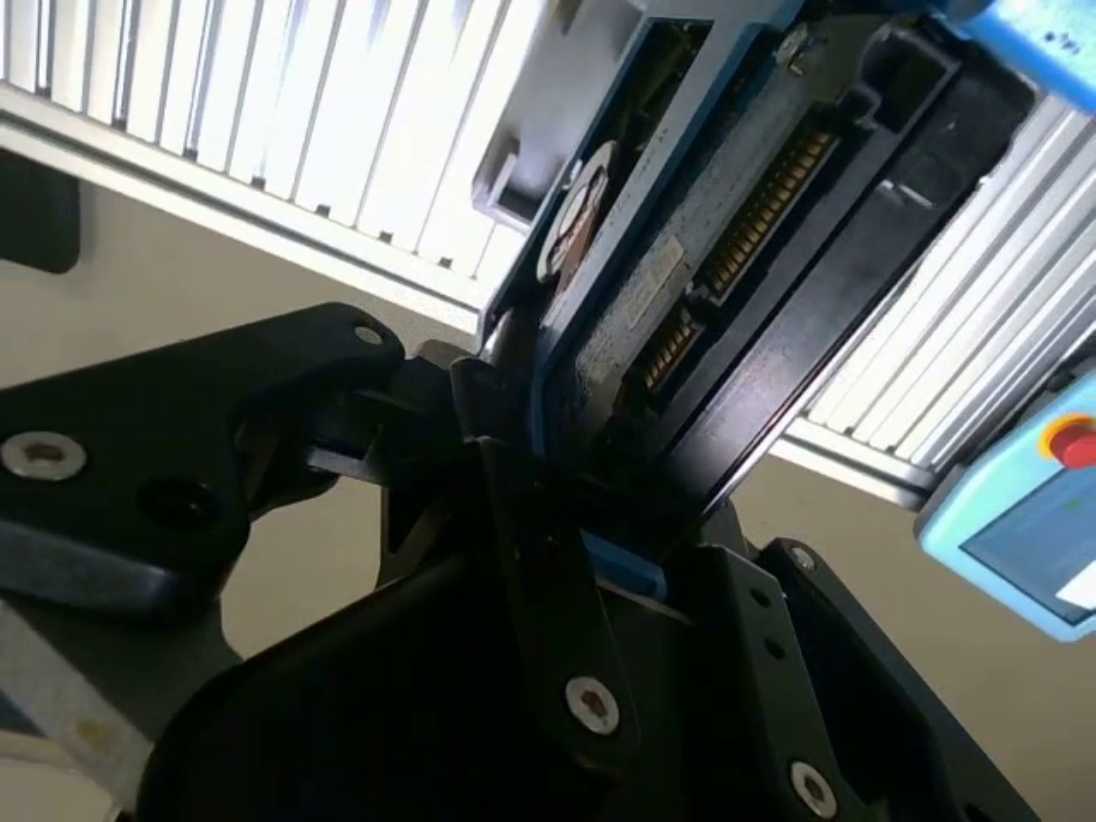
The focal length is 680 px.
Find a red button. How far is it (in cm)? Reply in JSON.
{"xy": [1074, 444], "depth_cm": 43.0}
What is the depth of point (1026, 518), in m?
0.484
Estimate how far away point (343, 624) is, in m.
0.070
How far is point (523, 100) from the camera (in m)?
0.375
